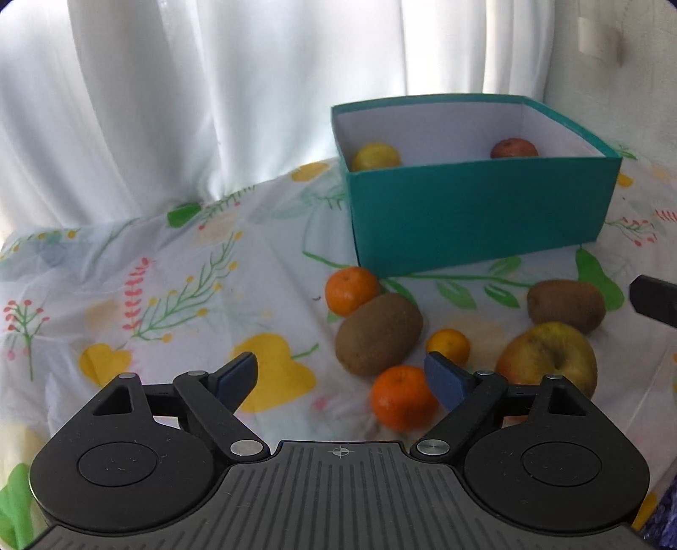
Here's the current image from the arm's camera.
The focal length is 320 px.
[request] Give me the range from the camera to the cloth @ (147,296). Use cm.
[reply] 32
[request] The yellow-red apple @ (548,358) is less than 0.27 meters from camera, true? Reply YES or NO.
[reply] YES
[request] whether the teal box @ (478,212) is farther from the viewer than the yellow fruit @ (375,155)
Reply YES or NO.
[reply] NO
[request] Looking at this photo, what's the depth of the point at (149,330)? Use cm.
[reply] 28
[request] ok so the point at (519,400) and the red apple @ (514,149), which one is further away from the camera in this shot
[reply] red apple @ (514,149)
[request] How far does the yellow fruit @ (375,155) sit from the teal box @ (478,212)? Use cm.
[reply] 17
